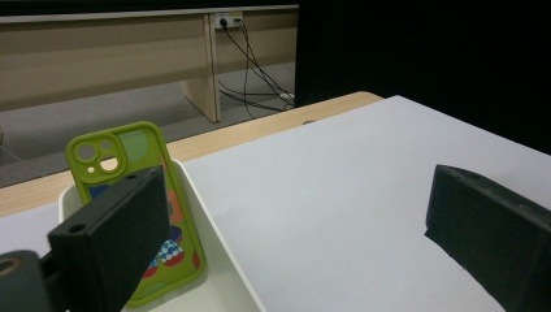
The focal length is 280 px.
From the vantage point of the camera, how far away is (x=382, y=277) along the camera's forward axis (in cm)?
28.1

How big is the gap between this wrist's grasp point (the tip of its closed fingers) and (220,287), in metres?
0.175

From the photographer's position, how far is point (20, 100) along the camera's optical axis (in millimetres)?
1306

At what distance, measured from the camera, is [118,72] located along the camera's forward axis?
1475 mm

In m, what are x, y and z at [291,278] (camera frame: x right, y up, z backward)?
(0.016, -0.120, -0.275)

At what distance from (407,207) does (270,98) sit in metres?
1.909

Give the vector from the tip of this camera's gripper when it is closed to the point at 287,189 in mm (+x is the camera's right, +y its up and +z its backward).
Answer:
(8, -37, -271)

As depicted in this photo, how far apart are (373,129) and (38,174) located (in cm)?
164.4

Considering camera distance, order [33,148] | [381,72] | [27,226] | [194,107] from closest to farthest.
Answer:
[27,226] → [381,72] → [33,148] → [194,107]

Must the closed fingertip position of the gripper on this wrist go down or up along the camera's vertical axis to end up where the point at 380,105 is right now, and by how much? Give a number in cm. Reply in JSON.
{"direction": "up", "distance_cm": 12.2}

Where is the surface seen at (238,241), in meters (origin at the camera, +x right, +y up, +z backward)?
(-0.040, -0.093, -0.310)

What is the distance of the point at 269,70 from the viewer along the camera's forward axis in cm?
268.0

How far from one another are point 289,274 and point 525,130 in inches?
39.97

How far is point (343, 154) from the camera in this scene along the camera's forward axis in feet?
1.529

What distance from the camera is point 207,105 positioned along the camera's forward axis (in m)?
1.902

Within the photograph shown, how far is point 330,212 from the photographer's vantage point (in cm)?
35.3

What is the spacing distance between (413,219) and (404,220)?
13 mm

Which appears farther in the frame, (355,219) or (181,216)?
(355,219)

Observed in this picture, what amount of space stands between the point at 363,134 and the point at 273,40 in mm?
1499

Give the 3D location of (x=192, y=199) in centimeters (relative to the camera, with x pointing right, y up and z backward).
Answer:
(-7.1, -3.7, -24.3)

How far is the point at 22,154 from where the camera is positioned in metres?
1.557

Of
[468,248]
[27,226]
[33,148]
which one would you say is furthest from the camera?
[33,148]

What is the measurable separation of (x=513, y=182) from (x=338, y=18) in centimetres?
118.5

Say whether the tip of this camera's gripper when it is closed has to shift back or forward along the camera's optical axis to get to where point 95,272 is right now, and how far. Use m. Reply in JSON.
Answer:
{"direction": "back", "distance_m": 0.056}

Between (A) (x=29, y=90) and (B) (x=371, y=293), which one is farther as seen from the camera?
(A) (x=29, y=90)

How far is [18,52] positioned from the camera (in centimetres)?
121.1

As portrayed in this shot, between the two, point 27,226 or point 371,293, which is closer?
point 371,293
